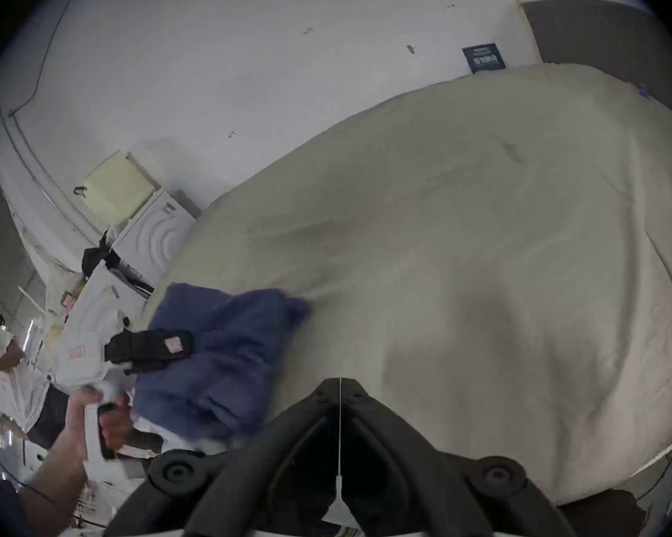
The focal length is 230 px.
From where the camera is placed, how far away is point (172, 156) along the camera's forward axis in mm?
1141

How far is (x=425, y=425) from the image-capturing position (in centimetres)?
12.8

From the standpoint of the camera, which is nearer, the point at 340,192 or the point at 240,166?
the point at 340,192

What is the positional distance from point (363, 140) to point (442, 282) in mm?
480

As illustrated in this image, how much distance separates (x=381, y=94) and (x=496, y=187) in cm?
91.9

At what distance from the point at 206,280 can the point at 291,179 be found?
34.5cm

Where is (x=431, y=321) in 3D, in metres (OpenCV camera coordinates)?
(0.078, 0.043, 0.175)

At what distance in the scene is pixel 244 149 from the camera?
3.651ft

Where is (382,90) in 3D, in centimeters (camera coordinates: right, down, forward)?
(19.7, -79.5, 81.3)

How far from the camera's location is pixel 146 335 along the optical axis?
8.13 inches

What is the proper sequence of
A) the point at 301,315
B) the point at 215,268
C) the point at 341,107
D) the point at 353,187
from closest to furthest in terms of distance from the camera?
the point at 301,315 → the point at 353,187 → the point at 215,268 → the point at 341,107

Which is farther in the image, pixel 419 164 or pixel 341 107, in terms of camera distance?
pixel 341 107

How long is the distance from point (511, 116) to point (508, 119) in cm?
1.7

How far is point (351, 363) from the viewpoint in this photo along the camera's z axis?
188 millimetres

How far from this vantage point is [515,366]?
0.118 metres

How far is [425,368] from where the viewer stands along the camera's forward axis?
15.4cm

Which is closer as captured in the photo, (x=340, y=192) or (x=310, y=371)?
(x=310, y=371)

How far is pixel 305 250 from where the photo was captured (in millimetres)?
323

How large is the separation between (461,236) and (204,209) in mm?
1707

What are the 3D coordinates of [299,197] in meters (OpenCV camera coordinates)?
(-0.076, -0.149, 0.467)

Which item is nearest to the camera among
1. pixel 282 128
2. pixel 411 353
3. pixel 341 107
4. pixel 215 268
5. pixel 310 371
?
pixel 411 353

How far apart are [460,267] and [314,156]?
627 millimetres

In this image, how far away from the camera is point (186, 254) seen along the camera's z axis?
2.656 feet
